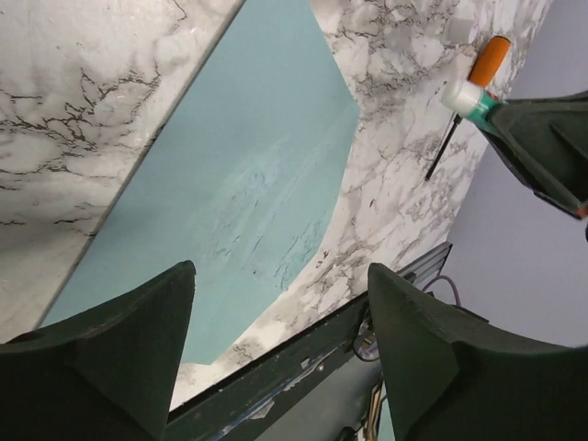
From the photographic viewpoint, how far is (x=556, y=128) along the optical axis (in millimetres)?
210

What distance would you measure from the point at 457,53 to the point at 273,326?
34.4 cm

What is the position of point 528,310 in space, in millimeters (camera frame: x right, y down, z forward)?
(478, 176, 736)

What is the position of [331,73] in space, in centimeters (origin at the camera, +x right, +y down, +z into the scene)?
(2.2, -9.8, 23.3)

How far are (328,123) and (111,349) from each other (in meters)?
0.211

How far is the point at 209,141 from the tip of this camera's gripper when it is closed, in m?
0.079

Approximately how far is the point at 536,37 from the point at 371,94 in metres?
0.560

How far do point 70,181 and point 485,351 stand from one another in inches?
5.84

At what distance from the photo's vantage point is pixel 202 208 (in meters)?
0.197

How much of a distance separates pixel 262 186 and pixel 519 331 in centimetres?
76.1

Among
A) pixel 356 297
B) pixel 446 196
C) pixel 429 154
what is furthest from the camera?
pixel 446 196

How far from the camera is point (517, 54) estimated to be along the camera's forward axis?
22.99 inches

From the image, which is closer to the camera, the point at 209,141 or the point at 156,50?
the point at 156,50

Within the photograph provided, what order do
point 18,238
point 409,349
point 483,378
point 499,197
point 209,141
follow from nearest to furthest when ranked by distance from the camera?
point 483,378, point 409,349, point 18,238, point 209,141, point 499,197

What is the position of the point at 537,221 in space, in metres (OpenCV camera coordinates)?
(0.472, -0.006, 0.698)

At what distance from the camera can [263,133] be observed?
20.9 centimetres

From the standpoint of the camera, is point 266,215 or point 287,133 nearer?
point 287,133

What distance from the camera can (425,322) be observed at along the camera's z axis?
86mm

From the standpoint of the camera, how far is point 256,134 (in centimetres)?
20.5

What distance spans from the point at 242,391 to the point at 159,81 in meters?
0.282

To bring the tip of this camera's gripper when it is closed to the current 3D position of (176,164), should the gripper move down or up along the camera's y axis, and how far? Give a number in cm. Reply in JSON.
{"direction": "up", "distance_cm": 4.8}

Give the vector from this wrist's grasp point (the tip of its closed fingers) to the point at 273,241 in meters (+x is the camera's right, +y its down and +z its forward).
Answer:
(-0.011, -0.007, 0.116)

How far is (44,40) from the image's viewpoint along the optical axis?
0.375ft

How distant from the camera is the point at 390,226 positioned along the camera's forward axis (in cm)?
46.0

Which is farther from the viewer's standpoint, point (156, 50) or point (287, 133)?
point (287, 133)

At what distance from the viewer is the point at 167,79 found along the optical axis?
15.1cm

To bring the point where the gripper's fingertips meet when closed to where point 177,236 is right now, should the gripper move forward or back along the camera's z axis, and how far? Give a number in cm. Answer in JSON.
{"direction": "forward", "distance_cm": 4.3}
